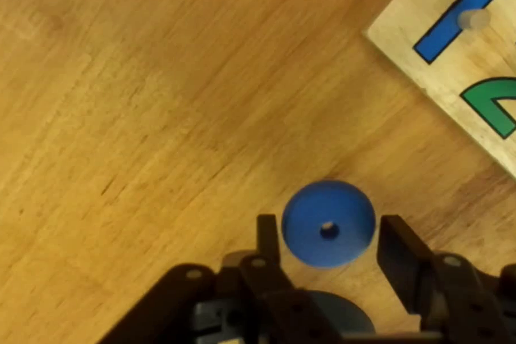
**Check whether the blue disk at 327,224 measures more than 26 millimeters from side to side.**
yep

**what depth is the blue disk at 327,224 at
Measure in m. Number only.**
0.173

